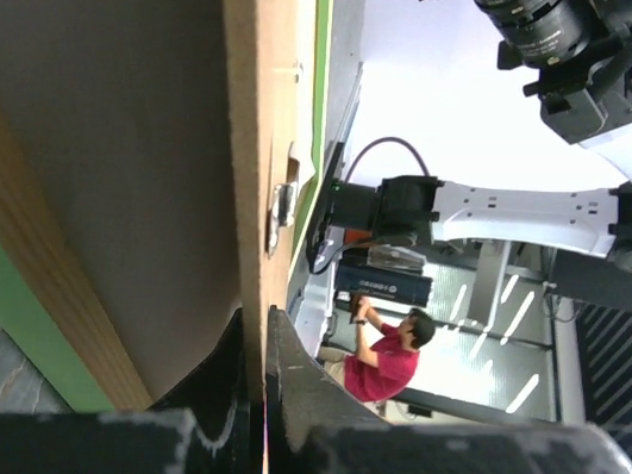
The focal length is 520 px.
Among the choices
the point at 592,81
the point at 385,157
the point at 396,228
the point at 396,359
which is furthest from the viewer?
the point at 396,359

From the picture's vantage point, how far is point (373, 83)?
3.020 feet

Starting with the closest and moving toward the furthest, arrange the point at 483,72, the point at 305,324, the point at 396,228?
the point at 396,228, the point at 305,324, the point at 483,72

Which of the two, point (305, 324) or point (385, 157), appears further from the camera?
point (385, 157)

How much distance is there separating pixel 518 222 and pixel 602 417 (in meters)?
4.09

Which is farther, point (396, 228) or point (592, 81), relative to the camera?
point (396, 228)

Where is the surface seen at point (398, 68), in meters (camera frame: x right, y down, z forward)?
(0.135, -0.282, 0.890)

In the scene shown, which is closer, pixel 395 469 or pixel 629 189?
pixel 395 469

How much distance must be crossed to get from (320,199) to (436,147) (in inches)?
15.81

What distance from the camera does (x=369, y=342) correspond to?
4.11 meters

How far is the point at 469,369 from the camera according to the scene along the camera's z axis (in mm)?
4913

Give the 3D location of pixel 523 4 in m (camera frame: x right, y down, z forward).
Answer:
(0.134, -0.152, 0.354)

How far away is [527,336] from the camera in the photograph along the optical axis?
16.615 ft

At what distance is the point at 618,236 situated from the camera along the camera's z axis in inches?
22.87

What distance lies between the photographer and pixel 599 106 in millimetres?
395

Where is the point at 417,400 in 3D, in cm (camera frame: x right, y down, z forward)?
(88.4, 145.3, 462.4)

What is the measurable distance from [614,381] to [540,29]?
14.168 ft

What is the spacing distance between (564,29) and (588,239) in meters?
0.30

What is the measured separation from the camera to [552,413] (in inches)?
177.38

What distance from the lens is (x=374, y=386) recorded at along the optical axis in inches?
155.96

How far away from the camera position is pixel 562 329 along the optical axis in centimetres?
477.6

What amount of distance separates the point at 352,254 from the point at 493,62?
0.50 metres

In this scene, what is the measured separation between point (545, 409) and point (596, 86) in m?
4.89
